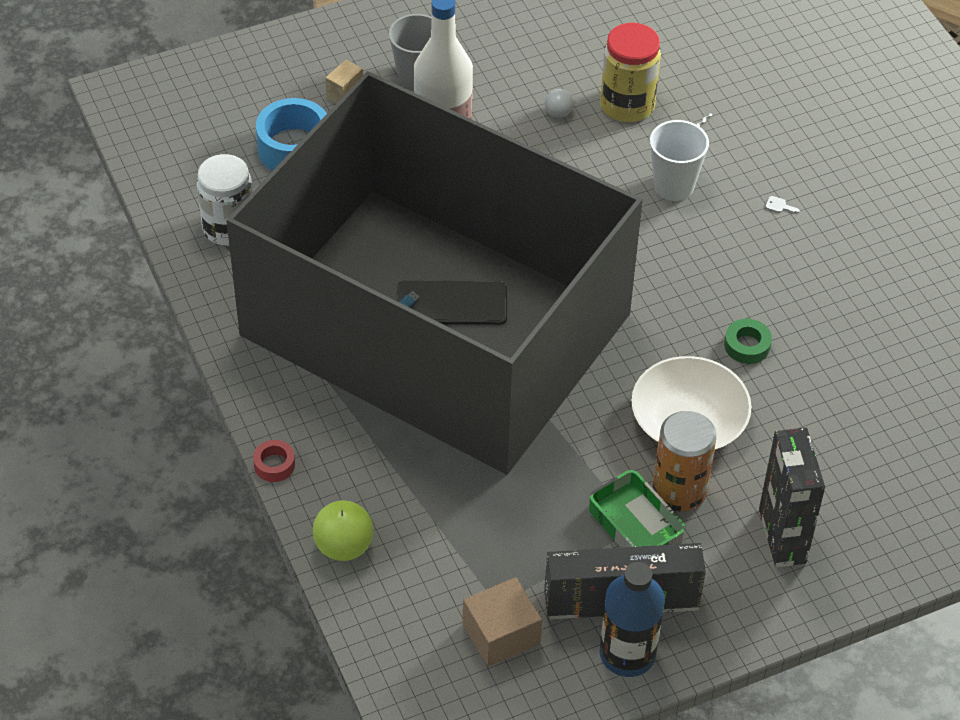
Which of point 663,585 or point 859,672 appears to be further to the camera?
point 859,672

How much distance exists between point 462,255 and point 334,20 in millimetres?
482

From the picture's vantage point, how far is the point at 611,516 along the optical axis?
8.570 feet

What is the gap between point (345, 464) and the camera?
8.716ft

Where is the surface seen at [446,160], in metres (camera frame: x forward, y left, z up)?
(2.790, 0.043, 0.255)

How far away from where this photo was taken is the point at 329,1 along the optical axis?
3.670 meters

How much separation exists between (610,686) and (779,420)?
438 millimetres

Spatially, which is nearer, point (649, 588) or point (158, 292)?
point (649, 588)

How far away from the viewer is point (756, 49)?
3.113 m

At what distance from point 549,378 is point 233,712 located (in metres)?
0.977

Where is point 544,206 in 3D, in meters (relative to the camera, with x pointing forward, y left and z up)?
(2.743, -0.081, 0.193)

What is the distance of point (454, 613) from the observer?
2.529m

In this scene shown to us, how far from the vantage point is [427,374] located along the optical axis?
259.3cm

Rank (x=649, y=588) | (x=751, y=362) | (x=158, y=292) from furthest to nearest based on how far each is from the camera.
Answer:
(x=158, y=292) > (x=751, y=362) > (x=649, y=588)

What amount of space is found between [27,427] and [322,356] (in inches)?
43.48

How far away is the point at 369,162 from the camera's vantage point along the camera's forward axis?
9.444ft

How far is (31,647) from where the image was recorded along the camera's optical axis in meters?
3.385
